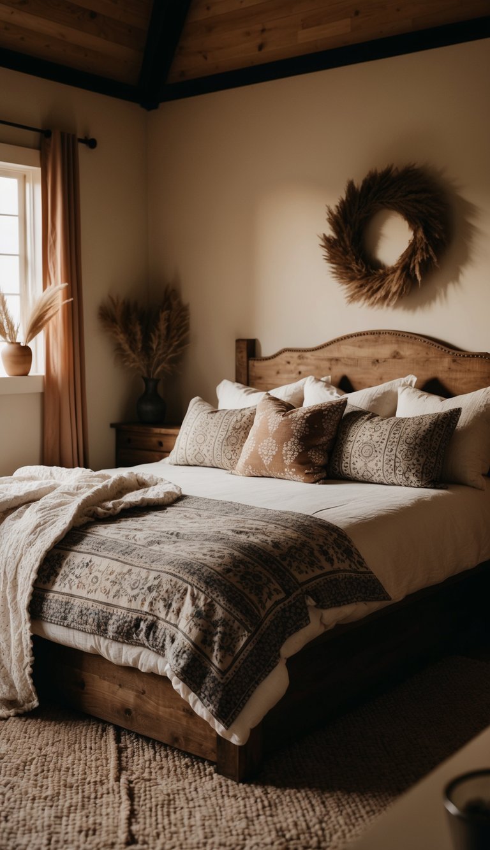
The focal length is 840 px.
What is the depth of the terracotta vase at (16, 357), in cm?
441.8
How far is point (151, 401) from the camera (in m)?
5.047
